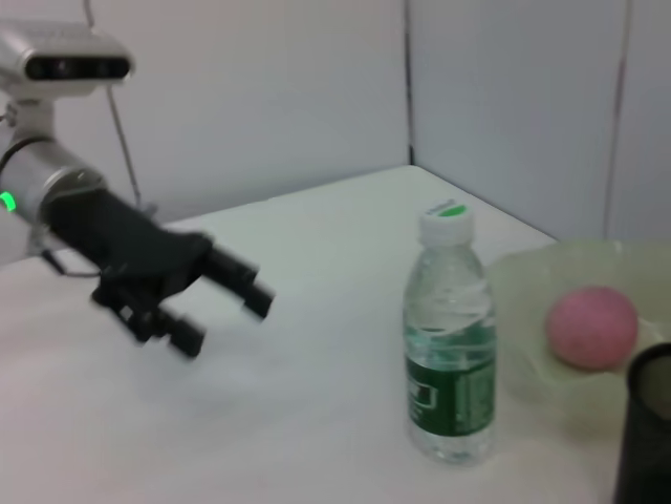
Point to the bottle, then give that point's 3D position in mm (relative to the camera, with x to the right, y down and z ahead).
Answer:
(449, 336), at (64, 50, 383)

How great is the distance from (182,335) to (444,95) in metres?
0.54

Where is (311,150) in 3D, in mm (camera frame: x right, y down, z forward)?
(-44, -149, 920)

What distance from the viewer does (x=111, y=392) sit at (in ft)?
1.79

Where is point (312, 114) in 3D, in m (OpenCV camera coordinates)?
(-0.042, -0.195, 0.896)

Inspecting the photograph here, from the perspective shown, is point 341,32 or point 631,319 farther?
point 341,32

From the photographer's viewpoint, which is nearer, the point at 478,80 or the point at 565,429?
the point at 565,429

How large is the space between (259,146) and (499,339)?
49.1cm

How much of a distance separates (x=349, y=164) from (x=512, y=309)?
46.0 cm

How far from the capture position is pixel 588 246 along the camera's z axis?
57.2 cm

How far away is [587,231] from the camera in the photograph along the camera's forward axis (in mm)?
655

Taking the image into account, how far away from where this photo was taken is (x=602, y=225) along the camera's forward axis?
2.072ft

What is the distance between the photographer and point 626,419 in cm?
34.6

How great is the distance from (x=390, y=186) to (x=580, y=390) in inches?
21.06

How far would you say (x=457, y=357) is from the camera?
0.39m

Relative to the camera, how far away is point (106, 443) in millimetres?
490

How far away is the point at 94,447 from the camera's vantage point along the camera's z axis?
48.6 cm

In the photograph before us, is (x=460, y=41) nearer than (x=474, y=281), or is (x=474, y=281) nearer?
(x=474, y=281)
